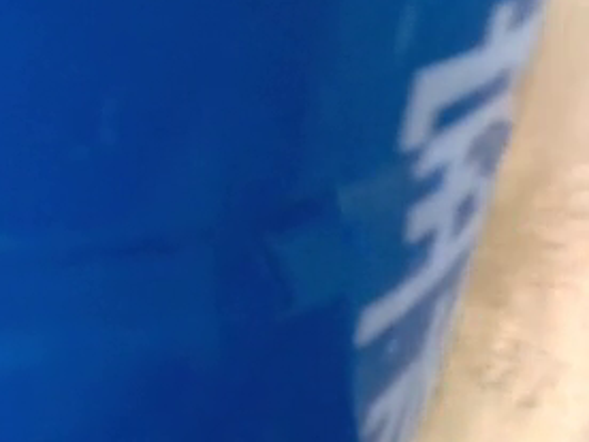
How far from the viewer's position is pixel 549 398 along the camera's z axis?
313 millimetres

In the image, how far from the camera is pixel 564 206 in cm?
32.0

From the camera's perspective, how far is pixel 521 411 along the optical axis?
1.072ft

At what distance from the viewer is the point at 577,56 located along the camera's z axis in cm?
32.4

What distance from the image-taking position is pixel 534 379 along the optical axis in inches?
12.67

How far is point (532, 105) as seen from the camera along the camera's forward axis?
0.34 metres

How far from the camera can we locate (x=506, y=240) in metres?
0.35
